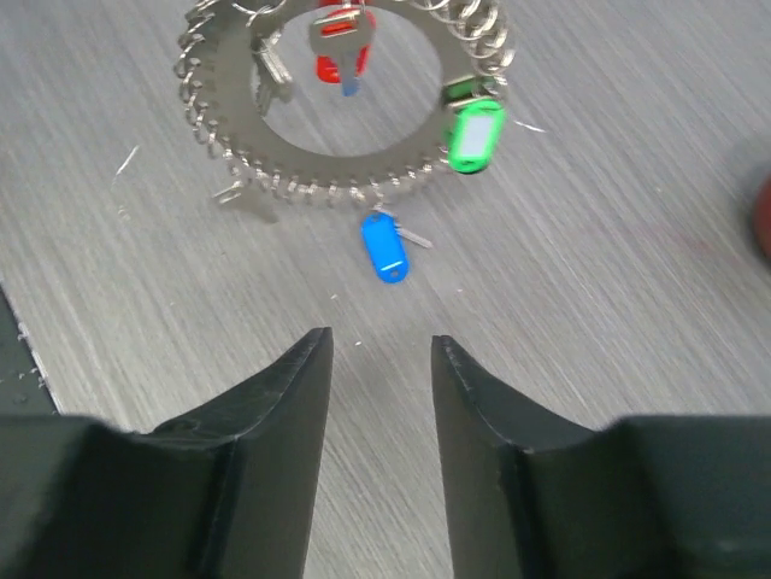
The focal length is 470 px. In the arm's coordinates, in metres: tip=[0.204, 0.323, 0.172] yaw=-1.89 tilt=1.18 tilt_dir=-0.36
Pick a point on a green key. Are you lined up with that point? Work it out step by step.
Green key: pixel (472, 135)
Going straight down, the gripper lands at: (355, 391)
Error right in the picture ≈ 0.050 m
Error up in the picture ≈ 0.117 m
Picture right, in the arm's axes = (cos(yaw), sin(yaw)) = (cos(-1.89), sin(-1.89)) = (-0.314, -0.949)
Picture up, in the arm's axes = (-sin(yaw), cos(yaw)) = (0.949, -0.314)
Move = error right * picture right + error up * picture up = 0.050 * (-0.314, -0.949) + 0.117 * (0.949, -0.314) = (0.095, -0.084) m
Goal = tip + move = (0.204, 0.323) + (0.095, -0.084) = (0.299, 0.239) m
Distance to move = sqrt(0.095^2 + (-0.084)^2) = 0.127 m
Lined up (within 0.02 m)? 0.127 >= 0.02, so no
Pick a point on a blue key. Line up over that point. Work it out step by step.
Blue key: pixel (386, 250)
Going straight down, the gripper lands at: (355, 391)
Error right in the picture ≈ 0.017 m
Error up in the picture ≈ 0.087 m
Picture right, in the arm's axes = (cos(yaw), sin(yaw)) = (cos(-1.89), sin(-1.89)) = (-0.314, -0.949)
Picture up, in the arm's axes = (-sin(yaw), cos(yaw)) = (0.949, -0.314)
Move = error right * picture right + error up * picture up = 0.017 * (-0.314, -0.949) + 0.087 * (0.949, -0.314) = (0.077, -0.043) m
Goal = tip + move = (0.204, 0.323) + (0.077, -0.043) = (0.281, 0.280) m
Distance to move = sqrt(0.077^2 + (-0.043)^2) = 0.088 m
Lined up already (within 0.02 m)? 0.088 >= 0.02, so no
